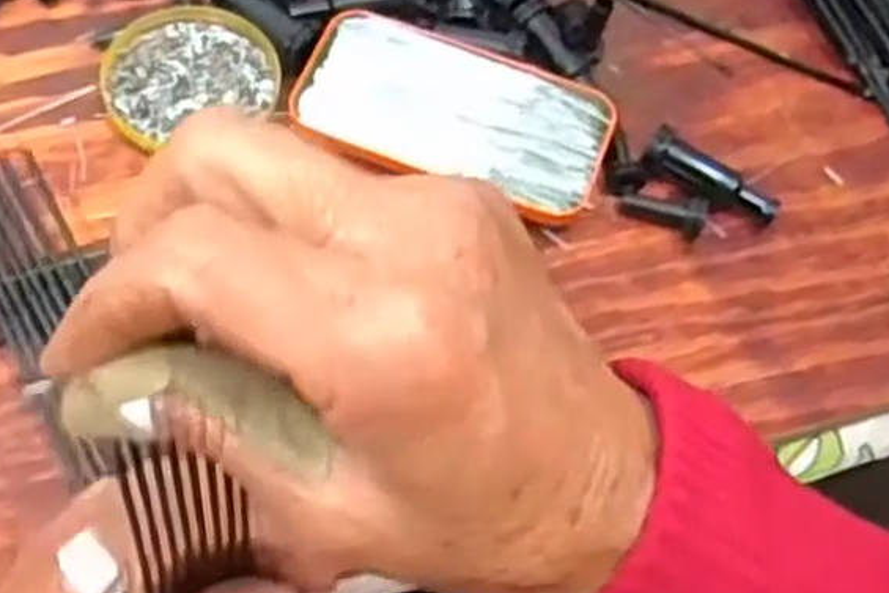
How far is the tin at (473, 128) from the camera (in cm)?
55.6
